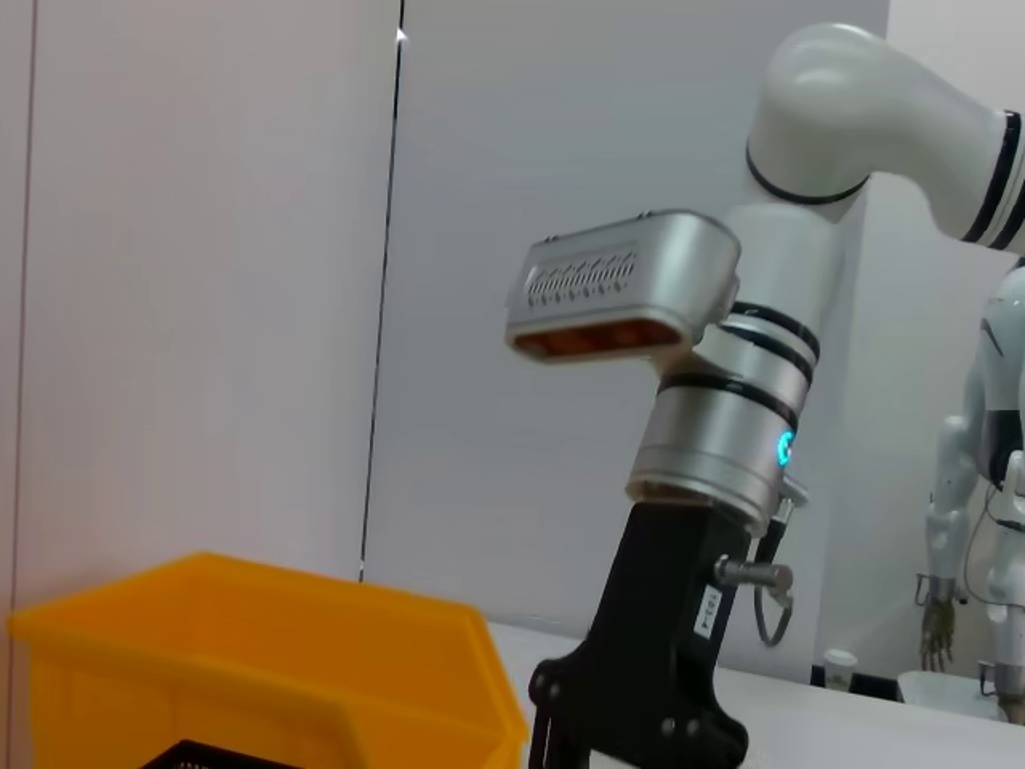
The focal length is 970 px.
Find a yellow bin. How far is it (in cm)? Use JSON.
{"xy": [375, 673], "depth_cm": 53.4}
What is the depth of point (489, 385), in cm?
85.1
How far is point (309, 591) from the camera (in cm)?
54.8
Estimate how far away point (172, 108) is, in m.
0.587
